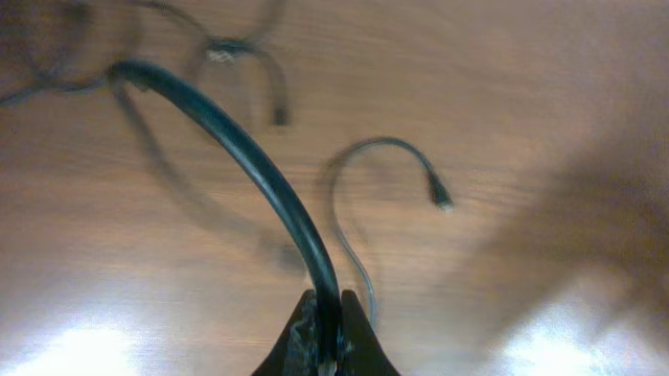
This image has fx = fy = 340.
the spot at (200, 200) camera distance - 39 cm
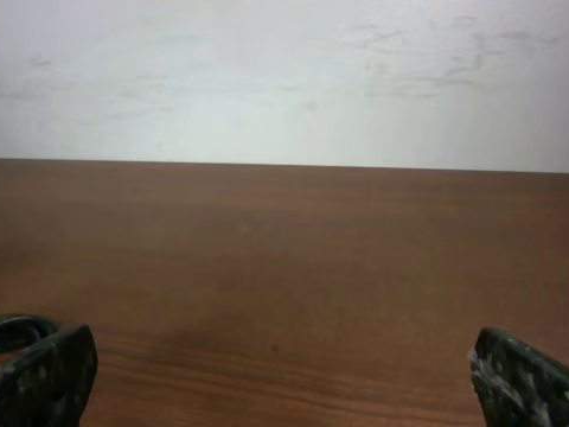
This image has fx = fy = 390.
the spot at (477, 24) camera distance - 50 cm
